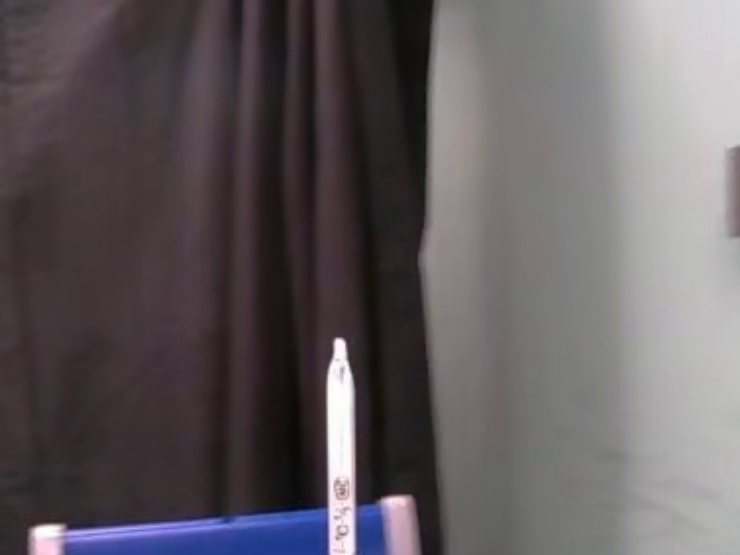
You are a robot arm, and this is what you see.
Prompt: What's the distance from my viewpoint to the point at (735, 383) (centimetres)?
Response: It's roughly 82.6 centimetres from the lens.

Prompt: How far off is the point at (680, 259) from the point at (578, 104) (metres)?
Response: About 0.271 metres.

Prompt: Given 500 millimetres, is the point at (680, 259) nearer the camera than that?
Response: No

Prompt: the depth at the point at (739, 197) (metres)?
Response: I'd say 0.770 metres.

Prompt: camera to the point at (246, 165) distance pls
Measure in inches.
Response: It's roughly 43.8 inches from the lens.

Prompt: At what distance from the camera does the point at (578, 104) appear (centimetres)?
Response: Approximately 105.5 centimetres.

